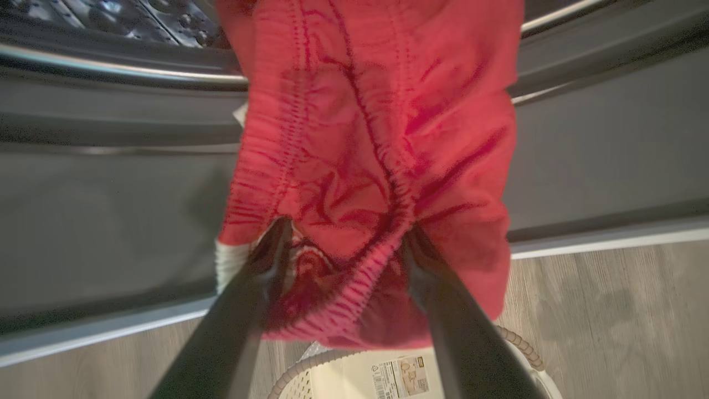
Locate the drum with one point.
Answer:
(138, 16)

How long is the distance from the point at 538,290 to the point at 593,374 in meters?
0.169

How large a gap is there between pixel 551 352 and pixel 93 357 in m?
0.767

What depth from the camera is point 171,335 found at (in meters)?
0.435

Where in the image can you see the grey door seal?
(111, 114)

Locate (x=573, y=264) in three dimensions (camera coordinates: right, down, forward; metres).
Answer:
(0.375, 0.125, 0.454)

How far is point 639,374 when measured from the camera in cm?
43.0

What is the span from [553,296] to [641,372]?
0.702 feet

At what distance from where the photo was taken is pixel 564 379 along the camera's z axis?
16.71 inches

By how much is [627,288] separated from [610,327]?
0.248ft

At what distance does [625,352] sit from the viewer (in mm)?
434

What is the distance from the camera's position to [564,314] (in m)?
0.439

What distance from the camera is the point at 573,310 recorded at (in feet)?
1.448

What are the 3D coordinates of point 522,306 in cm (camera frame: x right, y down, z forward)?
(27.6, 18.9, 43.8)

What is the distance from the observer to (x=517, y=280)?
445 millimetres

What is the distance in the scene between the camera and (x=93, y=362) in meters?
0.434
